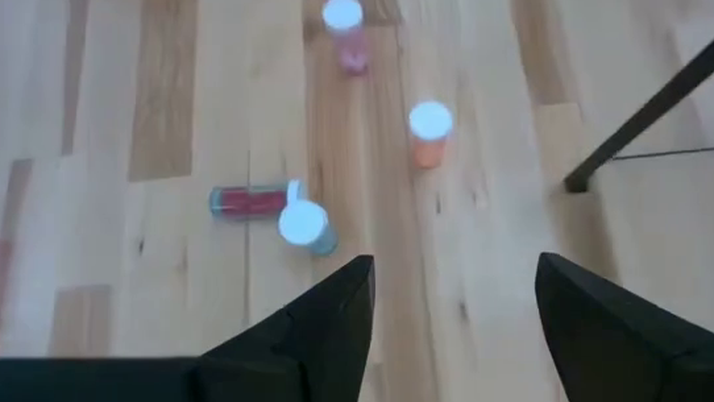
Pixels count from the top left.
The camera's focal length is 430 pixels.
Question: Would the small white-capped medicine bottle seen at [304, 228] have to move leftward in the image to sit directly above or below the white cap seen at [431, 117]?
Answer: No.

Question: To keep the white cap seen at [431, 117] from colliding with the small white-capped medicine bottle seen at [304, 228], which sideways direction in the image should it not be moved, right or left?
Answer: Left.

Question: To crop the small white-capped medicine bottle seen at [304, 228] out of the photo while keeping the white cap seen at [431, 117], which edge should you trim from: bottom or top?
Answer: Bottom.

